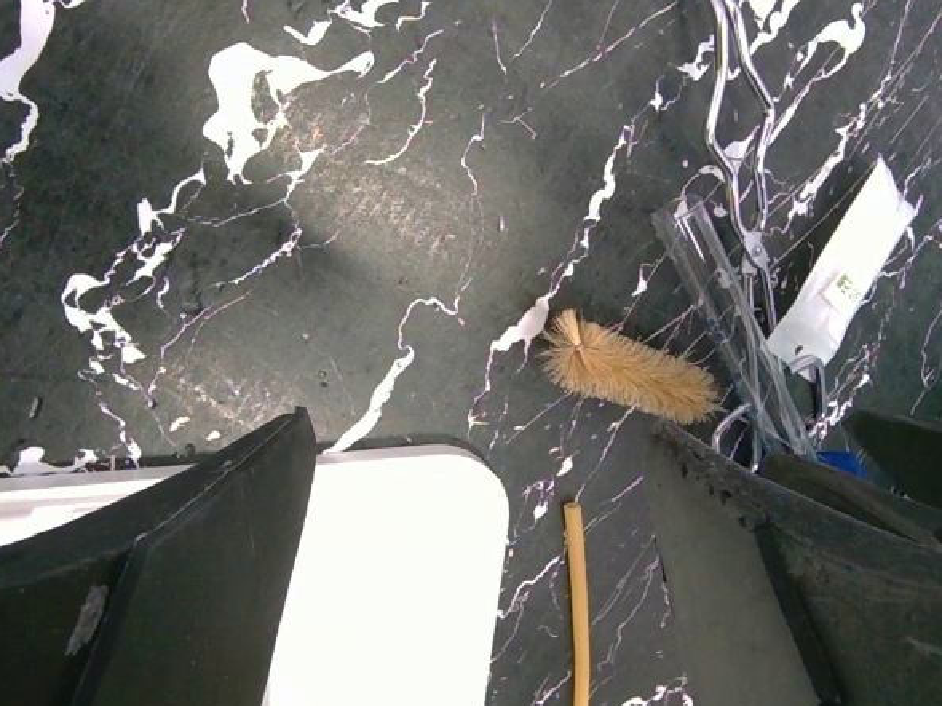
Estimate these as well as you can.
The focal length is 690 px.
Q1. Is the tan brush at (602, 366) more than 6 centimetres wide, edge to edge?
A1. No

